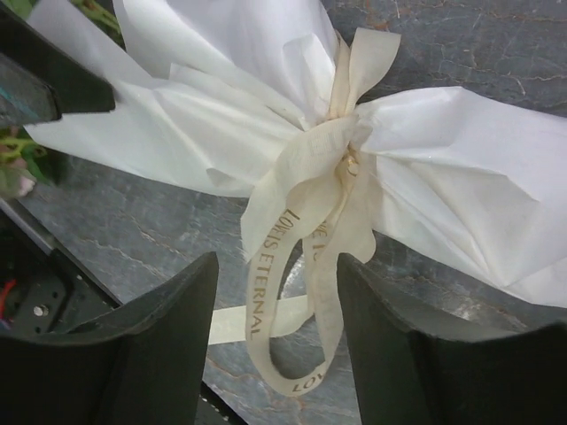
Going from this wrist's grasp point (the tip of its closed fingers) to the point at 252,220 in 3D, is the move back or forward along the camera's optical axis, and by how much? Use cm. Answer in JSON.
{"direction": "forward", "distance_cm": 6.7}

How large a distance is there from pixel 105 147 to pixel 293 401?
21.8 cm

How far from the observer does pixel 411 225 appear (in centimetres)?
17.7

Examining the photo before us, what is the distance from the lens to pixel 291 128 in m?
0.178

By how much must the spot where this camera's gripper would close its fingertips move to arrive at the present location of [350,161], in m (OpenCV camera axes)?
(0.035, -0.046, 0.019)

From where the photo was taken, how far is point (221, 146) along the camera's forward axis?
0.188m

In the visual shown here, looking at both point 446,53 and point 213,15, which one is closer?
point 213,15

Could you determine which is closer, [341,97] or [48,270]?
[341,97]

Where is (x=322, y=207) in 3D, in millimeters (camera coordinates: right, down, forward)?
(22, -3, 182)

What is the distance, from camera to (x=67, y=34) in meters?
0.184

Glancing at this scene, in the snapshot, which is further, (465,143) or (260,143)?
(260,143)

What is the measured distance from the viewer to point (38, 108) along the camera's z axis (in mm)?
124

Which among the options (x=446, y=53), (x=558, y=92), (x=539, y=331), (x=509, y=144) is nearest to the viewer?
(x=539, y=331)

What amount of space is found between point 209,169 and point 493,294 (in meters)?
0.180

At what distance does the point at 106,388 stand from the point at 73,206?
0.337m

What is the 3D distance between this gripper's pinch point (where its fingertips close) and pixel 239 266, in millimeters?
122

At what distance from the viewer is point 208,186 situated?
211 mm

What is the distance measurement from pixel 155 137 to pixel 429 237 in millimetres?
160

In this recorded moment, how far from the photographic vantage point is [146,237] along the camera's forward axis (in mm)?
303

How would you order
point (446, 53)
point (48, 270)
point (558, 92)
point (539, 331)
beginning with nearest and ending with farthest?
point (539, 331), point (558, 92), point (446, 53), point (48, 270)

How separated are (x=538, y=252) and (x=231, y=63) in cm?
16.9

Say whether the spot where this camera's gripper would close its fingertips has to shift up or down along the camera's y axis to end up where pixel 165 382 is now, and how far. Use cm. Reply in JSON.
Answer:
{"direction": "down", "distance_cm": 2.0}

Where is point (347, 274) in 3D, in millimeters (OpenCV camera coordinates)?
(24, 22, 126)

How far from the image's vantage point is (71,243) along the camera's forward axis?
1.107 ft

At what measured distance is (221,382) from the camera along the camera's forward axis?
0.263 metres

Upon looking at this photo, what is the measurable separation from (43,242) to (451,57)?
399 millimetres

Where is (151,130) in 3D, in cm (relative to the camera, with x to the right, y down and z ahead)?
(-7.4, -4.7, 19.6)
